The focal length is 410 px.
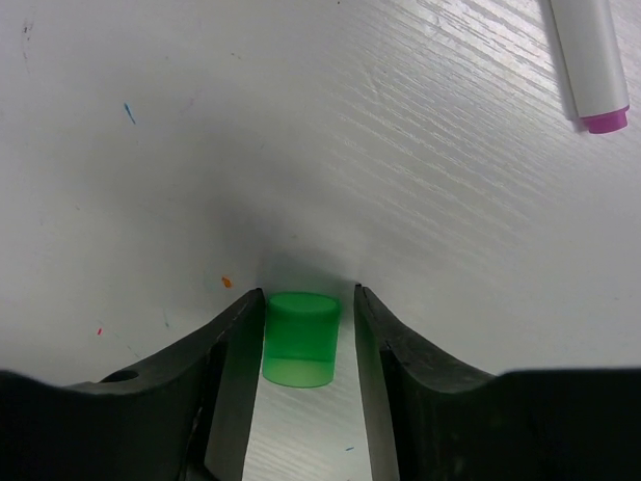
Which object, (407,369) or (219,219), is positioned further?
(219,219)

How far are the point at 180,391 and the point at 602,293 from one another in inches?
6.03

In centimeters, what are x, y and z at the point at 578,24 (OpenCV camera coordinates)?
(7.4, -6.2, 11.7)

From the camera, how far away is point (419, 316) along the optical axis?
15.4 cm

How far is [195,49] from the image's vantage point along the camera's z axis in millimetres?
124

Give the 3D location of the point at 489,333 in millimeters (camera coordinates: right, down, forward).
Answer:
(65, 36, 156)

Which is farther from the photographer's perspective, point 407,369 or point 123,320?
point 123,320

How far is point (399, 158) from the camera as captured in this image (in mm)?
134

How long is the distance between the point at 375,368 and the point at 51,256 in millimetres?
127

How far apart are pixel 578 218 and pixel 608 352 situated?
2.37 inches

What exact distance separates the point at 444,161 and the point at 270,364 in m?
0.092

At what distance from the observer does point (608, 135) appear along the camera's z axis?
0.131 meters

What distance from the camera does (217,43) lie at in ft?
0.405

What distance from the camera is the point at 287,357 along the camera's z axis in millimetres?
143

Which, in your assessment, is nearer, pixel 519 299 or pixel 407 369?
pixel 407 369

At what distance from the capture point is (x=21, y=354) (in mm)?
162

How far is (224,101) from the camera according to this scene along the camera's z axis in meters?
0.129

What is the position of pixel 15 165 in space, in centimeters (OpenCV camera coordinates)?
(-10.2, -2.5, 13.7)

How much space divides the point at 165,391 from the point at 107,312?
0.362 ft

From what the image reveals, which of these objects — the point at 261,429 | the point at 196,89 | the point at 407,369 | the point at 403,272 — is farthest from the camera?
the point at 261,429

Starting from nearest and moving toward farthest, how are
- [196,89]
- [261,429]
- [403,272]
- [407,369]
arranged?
[407,369] < [196,89] < [403,272] < [261,429]

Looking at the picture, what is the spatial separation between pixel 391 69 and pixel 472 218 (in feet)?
0.186

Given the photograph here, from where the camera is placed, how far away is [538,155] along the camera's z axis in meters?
0.133
